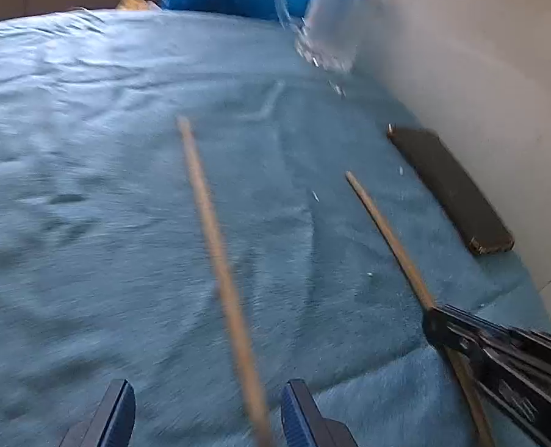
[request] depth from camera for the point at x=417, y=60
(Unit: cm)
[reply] ~56 cm
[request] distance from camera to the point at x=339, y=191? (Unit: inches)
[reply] ~11 in
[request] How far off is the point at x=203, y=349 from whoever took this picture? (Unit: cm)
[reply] ~16 cm
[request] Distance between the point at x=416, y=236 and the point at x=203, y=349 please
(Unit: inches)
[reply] ~8 in
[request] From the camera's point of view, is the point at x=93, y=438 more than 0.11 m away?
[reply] Nope
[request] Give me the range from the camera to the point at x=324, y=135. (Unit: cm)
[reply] ~33 cm
